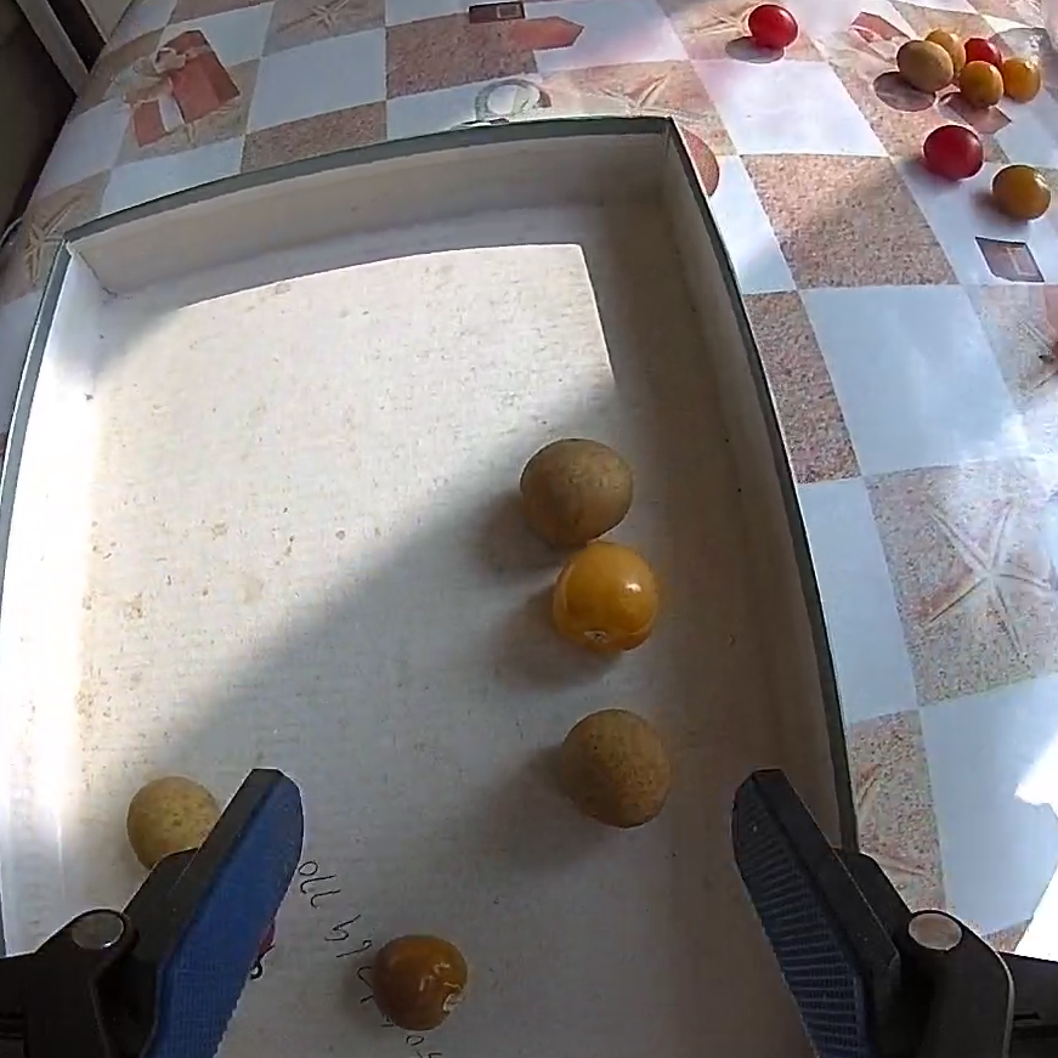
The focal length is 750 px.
- With the gripper opened to 5.2 cm, will the yellow tomato seen at (600,605) fit between the fingers? Answer in JSON.
- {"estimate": true}
- The red tomato seen at (950,151) is how far from the shallow white tray seen at (269,550)? Measure in centimeters. Answer in JSON.
- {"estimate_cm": 27.9}
- Could you check which is nearer to the camera, the yellow tomato seen at (600,605) or the red tomato seen at (950,151)? Answer in JSON.
- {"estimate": "yellow tomato"}
